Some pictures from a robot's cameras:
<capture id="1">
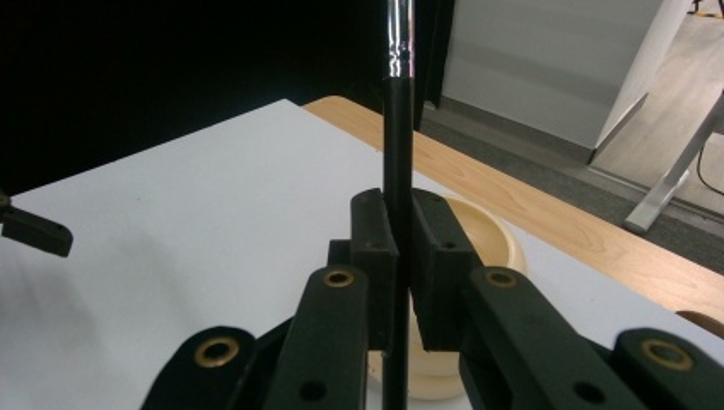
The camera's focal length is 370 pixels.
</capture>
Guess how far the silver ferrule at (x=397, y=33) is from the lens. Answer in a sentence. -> The silver ferrule at (x=397, y=33) sits about 3.6 inches away.
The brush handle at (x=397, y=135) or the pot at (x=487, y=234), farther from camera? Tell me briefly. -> Probably the pot.
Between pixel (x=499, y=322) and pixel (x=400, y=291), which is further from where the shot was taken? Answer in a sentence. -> My answer is pixel (x=400, y=291).
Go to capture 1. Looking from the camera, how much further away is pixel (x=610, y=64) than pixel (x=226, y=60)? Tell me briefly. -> by 19.2 inches
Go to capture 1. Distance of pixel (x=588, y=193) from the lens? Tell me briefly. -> Estimated at 54.8 inches.
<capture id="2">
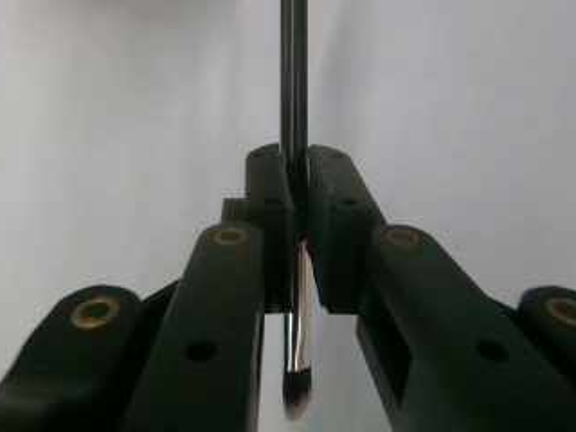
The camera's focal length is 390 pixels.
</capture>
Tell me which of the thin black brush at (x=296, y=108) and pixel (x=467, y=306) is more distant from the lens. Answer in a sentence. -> The thin black brush at (x=296, y=108) lies farther out.
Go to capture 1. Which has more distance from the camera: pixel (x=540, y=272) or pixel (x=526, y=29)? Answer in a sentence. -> Pixel (x=526, y=29) is the more distant one.
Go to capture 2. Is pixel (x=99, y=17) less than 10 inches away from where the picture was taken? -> yes
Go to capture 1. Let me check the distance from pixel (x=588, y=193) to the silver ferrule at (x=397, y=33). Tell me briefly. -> About 61.1 inches.
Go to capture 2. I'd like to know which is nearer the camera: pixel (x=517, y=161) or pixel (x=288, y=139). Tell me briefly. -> Closer: pixel (x=288, y=139)
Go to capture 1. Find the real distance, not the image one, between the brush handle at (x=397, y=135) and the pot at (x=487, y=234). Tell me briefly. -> roughly 5.9 inches
